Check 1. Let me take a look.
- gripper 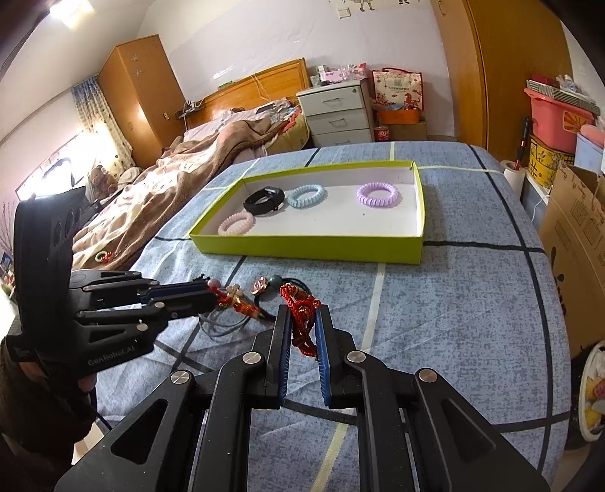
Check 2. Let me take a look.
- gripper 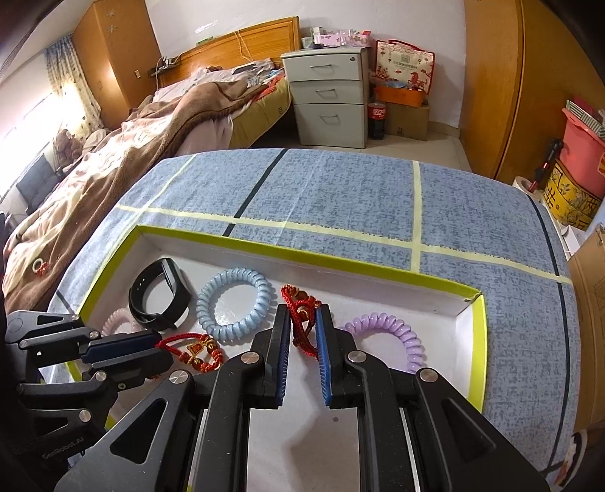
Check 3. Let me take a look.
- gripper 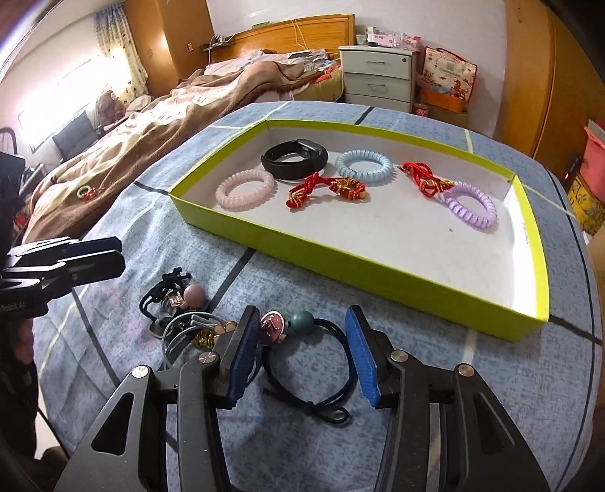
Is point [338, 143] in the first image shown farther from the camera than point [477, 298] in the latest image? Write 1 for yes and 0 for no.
1
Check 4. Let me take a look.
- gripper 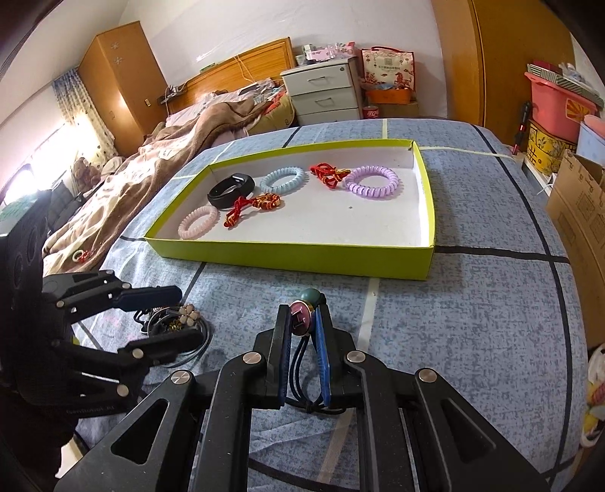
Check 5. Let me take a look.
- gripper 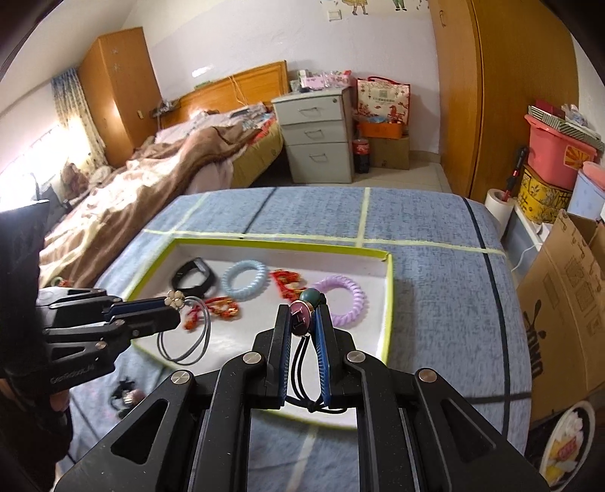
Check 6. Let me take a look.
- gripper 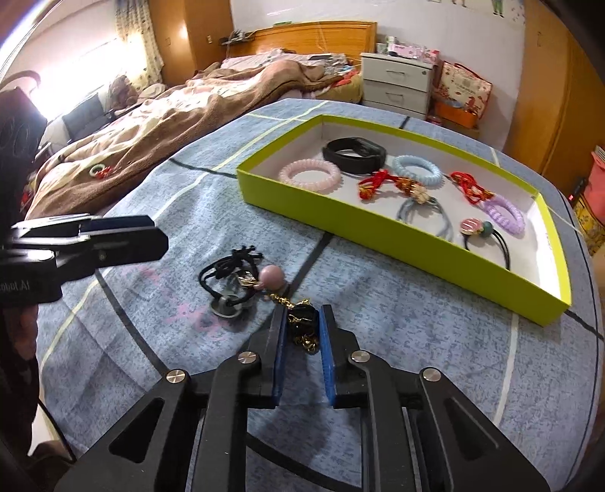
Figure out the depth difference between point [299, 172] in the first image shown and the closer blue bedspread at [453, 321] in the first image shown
about 0.193 m
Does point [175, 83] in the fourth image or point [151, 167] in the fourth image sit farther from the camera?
point [175, 83] in the fourth image
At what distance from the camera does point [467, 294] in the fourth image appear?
about 0.120 m
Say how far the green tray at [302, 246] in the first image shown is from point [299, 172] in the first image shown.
about 0.162 m
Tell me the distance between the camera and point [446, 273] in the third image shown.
about 0.127 m
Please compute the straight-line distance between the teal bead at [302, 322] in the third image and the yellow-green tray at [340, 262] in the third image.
about 0.036 m
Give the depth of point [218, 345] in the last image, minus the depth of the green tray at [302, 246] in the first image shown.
-0.103 m
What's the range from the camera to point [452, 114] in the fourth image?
about 1.071 m
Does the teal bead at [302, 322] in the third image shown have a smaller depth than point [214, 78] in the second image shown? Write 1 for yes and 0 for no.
1
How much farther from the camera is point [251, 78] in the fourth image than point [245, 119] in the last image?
1.080 m
